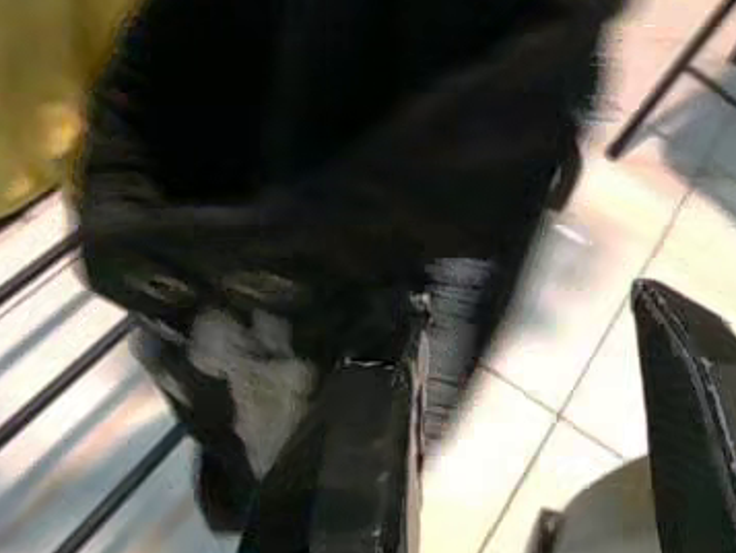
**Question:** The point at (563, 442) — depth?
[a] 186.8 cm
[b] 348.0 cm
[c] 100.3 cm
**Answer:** c

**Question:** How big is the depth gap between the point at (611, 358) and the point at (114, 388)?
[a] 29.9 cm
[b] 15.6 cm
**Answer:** b

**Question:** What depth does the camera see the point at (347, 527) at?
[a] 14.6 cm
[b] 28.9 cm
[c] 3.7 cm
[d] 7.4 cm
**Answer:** d

